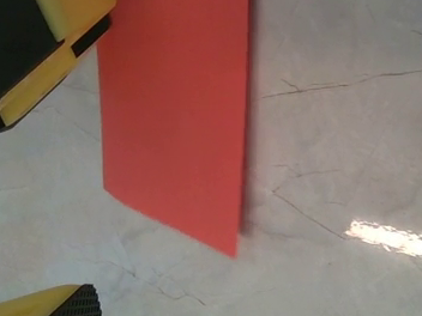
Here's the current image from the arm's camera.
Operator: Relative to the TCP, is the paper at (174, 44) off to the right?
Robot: nope
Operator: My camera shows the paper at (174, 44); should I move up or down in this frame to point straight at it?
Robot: up
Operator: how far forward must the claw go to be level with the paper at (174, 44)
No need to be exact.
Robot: approximately 11 cm
